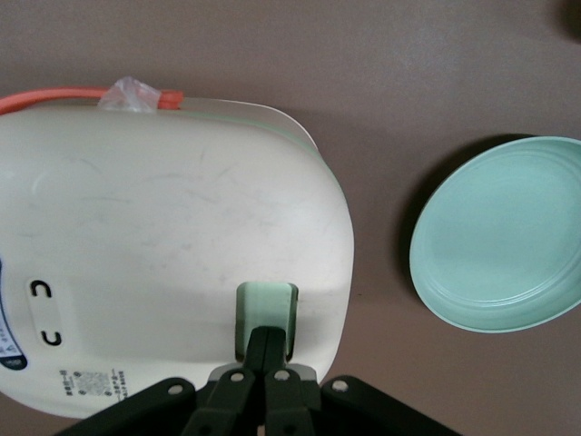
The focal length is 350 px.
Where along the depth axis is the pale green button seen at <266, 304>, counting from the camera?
about 5.8 in
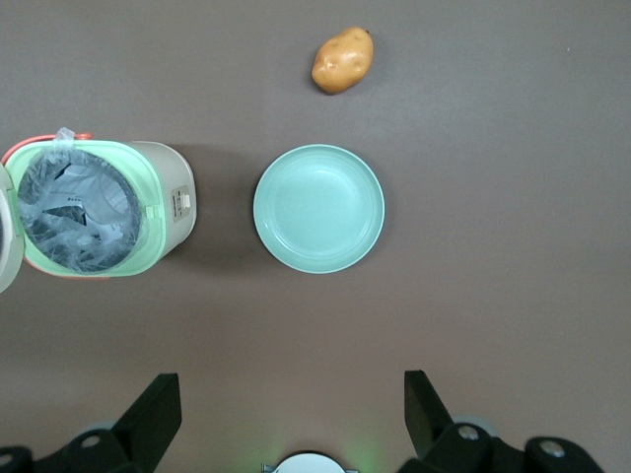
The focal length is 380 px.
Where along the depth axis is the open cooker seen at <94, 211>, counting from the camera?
about 16.7 in
